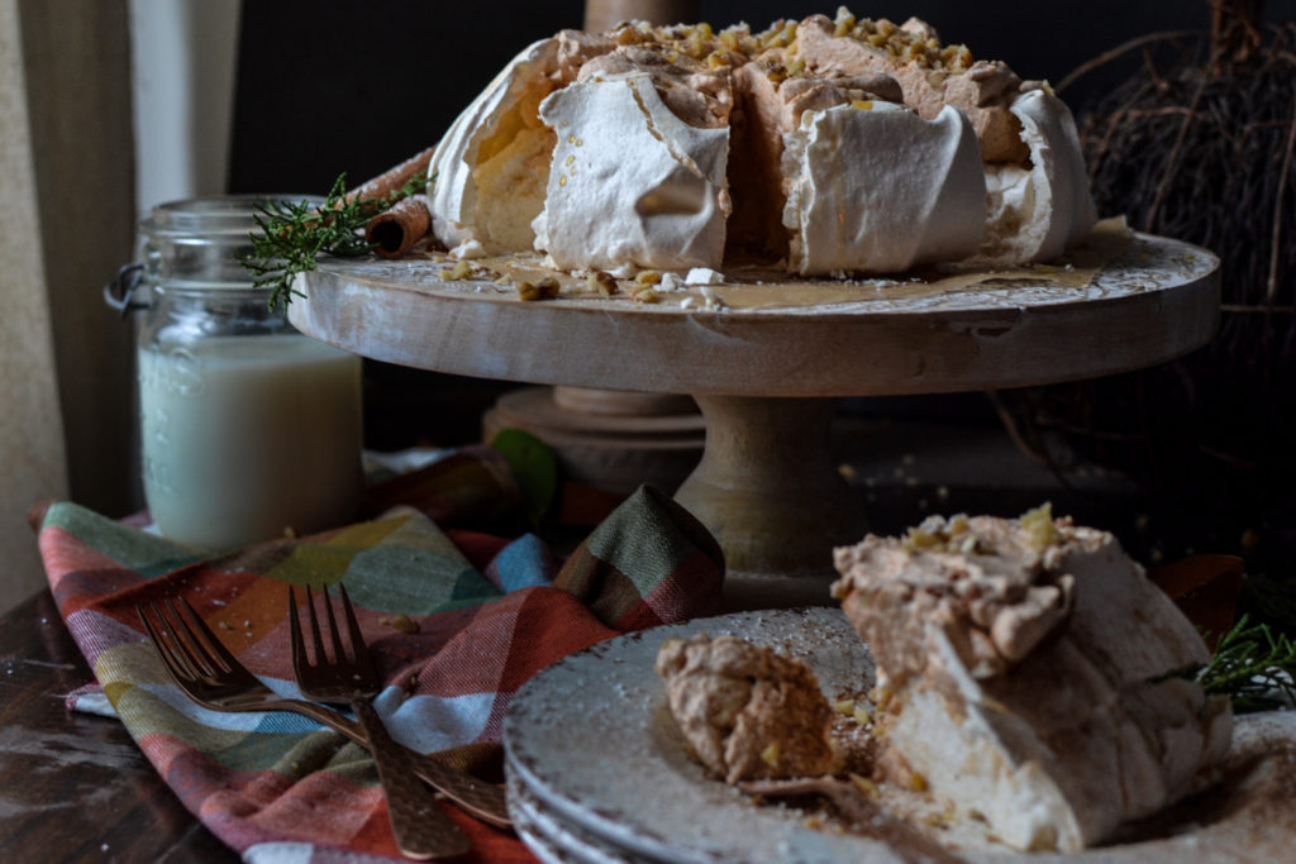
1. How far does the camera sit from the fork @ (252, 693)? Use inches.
26.0 inches.
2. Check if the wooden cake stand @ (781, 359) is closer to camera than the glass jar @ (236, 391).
Yes.
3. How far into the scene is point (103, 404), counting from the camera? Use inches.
41.2 inches.
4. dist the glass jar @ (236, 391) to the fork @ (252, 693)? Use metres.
0.190 metres.
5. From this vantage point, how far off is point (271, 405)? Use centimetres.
82.7 centimetres.
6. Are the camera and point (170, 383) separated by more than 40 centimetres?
Yes.
